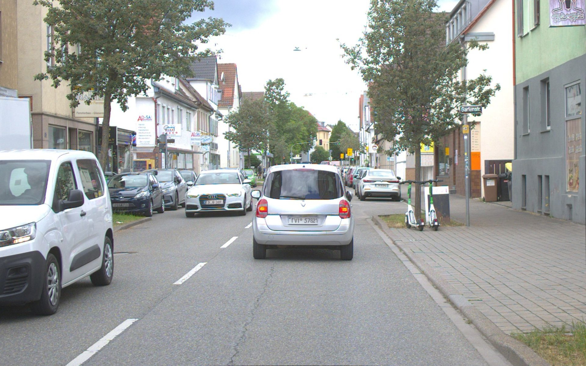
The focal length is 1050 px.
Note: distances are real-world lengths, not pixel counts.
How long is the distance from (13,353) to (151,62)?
774 inches

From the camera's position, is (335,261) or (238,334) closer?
(238,334)

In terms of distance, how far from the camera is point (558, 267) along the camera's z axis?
1550 centimetres

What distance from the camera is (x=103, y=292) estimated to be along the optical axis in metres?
13.0

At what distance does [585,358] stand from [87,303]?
5998 millimetres

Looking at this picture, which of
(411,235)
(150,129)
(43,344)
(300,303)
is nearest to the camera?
(43,344)

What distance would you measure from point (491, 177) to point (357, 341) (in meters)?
35.1

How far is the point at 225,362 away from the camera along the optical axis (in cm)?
825

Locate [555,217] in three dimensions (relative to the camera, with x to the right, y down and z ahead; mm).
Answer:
(7096, 1021, 28123)

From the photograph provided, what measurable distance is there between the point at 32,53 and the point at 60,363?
29561 mm

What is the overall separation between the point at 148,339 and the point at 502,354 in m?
3.08

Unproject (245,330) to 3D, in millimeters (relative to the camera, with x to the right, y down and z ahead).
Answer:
(-432, 1419, 9850)

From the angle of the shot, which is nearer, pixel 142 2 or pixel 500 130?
pixel 142 2

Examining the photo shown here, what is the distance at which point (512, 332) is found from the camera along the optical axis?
9722mm

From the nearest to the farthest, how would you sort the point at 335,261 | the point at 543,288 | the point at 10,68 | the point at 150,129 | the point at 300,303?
the point at 300,303 → the point at 543,288 → the point at 335,261 → the point at 10,68 → the point at 150,129

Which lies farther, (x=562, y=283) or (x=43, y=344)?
(x=562, y=283)

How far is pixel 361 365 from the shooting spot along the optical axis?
8.28 meters

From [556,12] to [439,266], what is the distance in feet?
48.0

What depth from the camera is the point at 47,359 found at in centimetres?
838

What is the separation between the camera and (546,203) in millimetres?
29868

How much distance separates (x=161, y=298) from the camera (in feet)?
40.3

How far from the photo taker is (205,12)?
28305 millimetres

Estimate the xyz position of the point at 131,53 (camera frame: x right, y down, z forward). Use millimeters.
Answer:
(-4344, -3399, 28430)
